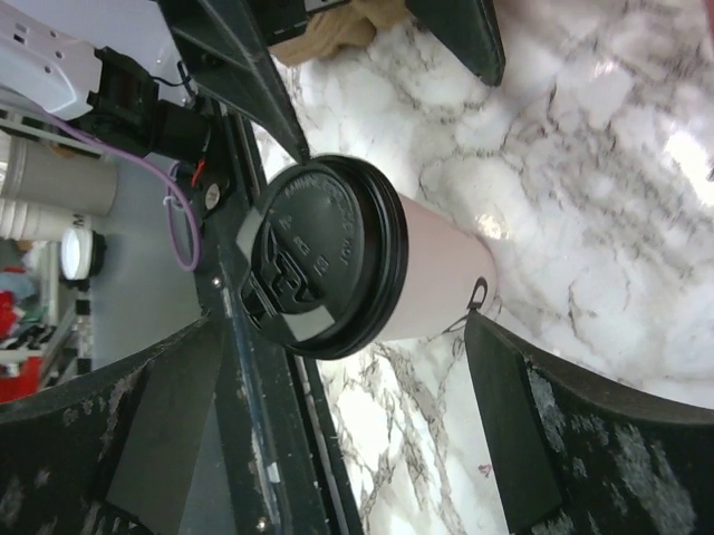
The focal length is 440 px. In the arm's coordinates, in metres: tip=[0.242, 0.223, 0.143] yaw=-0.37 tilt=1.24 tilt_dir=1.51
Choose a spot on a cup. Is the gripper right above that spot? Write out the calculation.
Cup: pixel (353, 266)
Where the gripper would land: (389, 332)
Error right in the image ≈ -0.002 m
Error up in the image ≈ 0.023 m
Image right, in the arm's axes = (cos(yaw), sin(yaw)) = (cos(-0.37), sin(-0.37)) = (0.932, -0.362)
Image up, in the arm's axes = (-sin(yaw), cos(yaw)) = (0.362, 0.932)
Move = error right × image right + error up × image up = -0.002 × (0.932, -0.362) + 0.023 × (0.362, 0.932) = (0.006, 0.022) m
Target = tip + move = (0.242, 0.223) + (0.006, 0.022) = (0.248, 0.245) m
Length of the move = √(0.006² + 0.022²) = 0.023 m
Lined up (within 0.02 m)? 0.023 ≥ 0.02, so no
